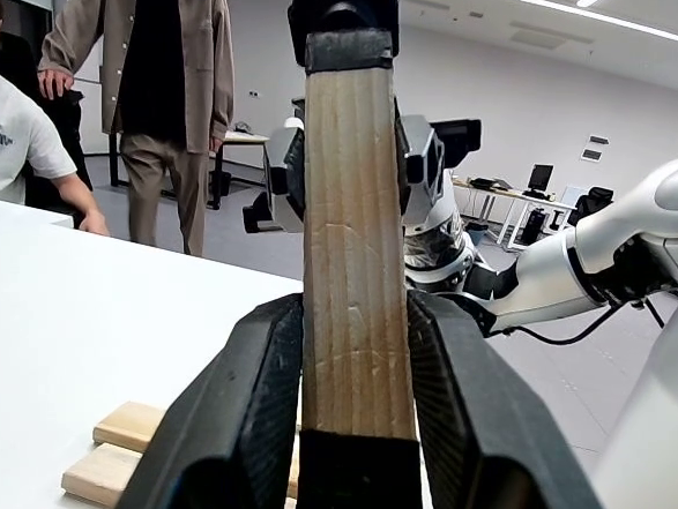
Query: How far does the camera sit from the surface at (x=652, y=375)?
Result: 9.9 in
Query: Checking: how far is the surface at (x=421, y=247) from the leg at (x=356, y=245)?
Result: 9.9 in
Query: Which one is closer up, the surface at (x=421, y=247) or the leg at (x=356, y=245)?
Result: the leg at (x=356, y=245)
Query: What's the additional depth of the surface at (x=5, y=172) compared with the surface at (x=224, y=358)?
Result: 35.9 in
Query: Determine whether the surface at (x=380, y=127) or the surface at (x=2, y=156) is closer to the camera.
Result: the surface at (x=380, y=127)
Query: depth of the surface at (x=362, y=244)
Result: 3.8 in
Query: If you stretched a string from the surface at (x=2, y=156) straight to the surface at (x=380, y=127), how long would it be?
Result: 50.4 in
Query: Distance of the surface at (x=362, y=244) relative to the surface at (x=652, y=375)?
Result: 11.4 in
